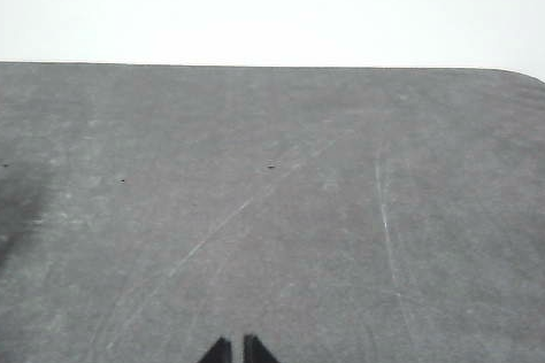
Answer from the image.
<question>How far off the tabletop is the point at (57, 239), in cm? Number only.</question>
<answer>0.0</answer>
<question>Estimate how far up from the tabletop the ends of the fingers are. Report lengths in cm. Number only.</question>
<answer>11.4</answer>
